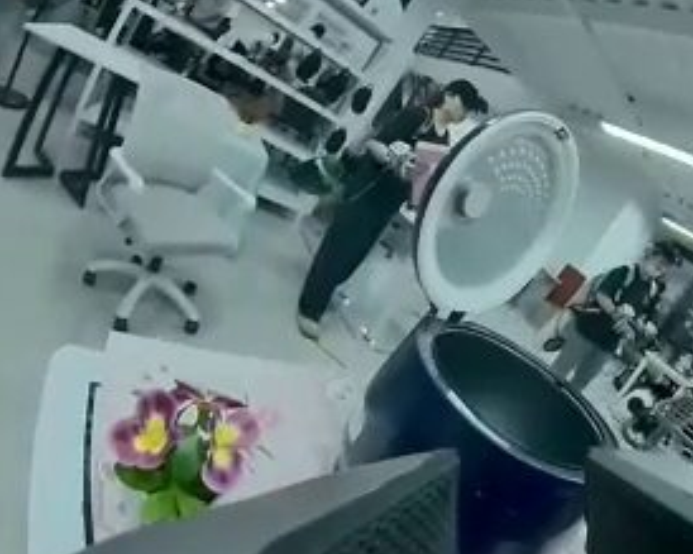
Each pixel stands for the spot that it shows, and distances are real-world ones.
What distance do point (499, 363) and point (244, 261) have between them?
88.68 inches

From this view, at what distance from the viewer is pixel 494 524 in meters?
0.273

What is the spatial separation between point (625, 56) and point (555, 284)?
3.064 m

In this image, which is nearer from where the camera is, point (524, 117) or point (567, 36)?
point (524, 117)

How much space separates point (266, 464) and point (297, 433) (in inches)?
2.62

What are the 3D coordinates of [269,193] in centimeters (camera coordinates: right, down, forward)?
(-68.5, -71.1, 350.2)

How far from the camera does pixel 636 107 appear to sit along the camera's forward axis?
2.914 m

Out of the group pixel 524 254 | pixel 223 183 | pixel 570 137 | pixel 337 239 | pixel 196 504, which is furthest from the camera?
pixel 337 239

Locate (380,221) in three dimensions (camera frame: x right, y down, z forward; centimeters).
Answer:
(17.9, -30.8, 216.6)

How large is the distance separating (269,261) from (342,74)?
1.610 meters

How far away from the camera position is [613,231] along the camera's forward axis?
12.922 ft

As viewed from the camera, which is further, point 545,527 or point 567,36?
point 567,36

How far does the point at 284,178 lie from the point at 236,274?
155.6cm

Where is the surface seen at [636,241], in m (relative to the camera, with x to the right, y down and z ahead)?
(3.526, -0.450, 3.802)

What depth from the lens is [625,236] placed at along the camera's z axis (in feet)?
12.683

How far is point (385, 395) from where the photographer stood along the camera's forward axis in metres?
0.363

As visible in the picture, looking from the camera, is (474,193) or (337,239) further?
(337,239)

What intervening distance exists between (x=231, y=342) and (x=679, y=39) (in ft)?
9.885

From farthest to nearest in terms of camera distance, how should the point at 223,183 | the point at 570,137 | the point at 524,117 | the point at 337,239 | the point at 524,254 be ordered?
the point at 337,239 > the point at 223,183 > the point at 524,254 > the point at 570,137 > the point at 524,117

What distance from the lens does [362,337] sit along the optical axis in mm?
2472

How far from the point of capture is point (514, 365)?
0.463 metres

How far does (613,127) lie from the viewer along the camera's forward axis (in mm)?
2921

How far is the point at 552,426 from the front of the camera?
1.385 feet
